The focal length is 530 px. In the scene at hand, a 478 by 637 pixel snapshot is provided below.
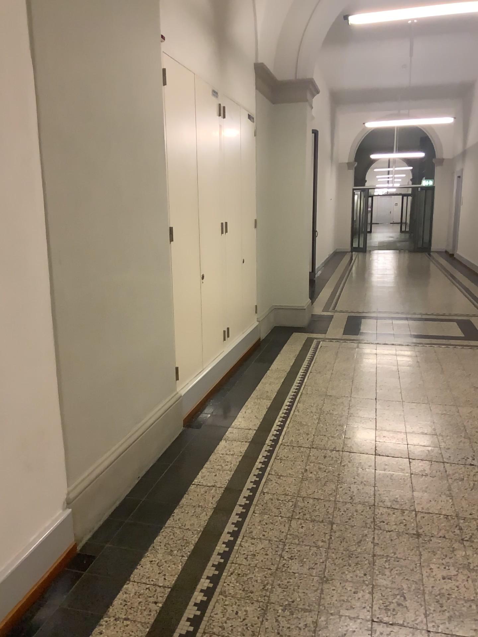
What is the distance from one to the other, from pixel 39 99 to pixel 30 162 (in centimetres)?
29

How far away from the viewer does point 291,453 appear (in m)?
3.36

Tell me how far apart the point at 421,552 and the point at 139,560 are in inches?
49.6

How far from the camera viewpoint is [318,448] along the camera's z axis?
342 centimetres

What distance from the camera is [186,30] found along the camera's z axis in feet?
12.3

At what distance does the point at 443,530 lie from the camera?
2.52 metres

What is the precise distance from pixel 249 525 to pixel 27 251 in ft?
5.42

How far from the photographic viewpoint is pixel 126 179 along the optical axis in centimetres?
288

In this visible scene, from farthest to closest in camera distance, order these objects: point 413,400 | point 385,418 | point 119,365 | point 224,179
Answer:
point 224,179
point 413,400
point 385,418
point 119,365

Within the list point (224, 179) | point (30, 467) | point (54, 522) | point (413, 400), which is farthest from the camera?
point (224, 179)

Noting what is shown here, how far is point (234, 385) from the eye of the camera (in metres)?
4.67

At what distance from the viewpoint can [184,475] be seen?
3096mm

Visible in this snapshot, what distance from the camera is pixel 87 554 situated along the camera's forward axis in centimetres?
241

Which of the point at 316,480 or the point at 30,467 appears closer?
the point at 30,467

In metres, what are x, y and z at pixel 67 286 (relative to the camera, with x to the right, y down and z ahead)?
(-0.76, -0.11, 2.34)

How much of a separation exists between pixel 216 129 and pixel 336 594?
3576 mm

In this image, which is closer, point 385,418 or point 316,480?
point 316,480

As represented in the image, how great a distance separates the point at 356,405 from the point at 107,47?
9.75 feet

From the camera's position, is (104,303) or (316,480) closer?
(104,303)

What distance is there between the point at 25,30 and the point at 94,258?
3.28 feet

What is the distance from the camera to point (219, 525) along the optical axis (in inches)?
103

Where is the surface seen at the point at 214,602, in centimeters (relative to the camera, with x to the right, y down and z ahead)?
(-9, 116, 210)

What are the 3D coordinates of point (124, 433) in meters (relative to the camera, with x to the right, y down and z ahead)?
(-0.64, 0.68, 2.98)
